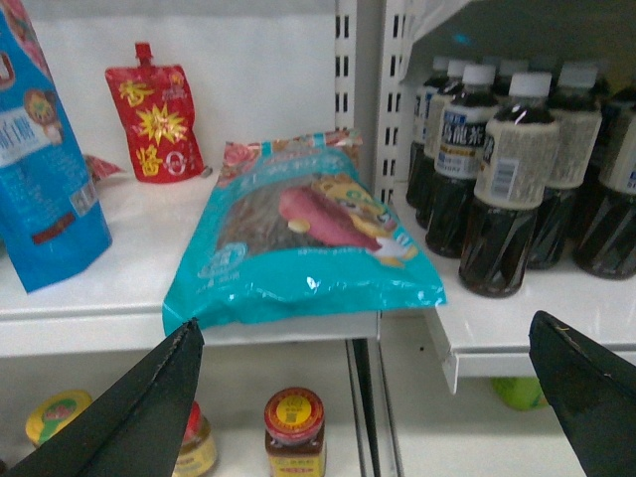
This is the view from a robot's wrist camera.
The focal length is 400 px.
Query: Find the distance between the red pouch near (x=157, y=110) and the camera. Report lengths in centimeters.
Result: 52.0 centimeters
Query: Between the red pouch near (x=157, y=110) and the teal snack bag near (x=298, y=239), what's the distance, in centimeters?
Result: 33.0 centimeters
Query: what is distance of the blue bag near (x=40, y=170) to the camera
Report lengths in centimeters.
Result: 32.8 centimeters
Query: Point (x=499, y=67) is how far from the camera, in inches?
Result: 17.4 inches
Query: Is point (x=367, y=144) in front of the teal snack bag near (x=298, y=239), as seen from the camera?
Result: nope
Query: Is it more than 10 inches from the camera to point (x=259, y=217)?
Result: yep
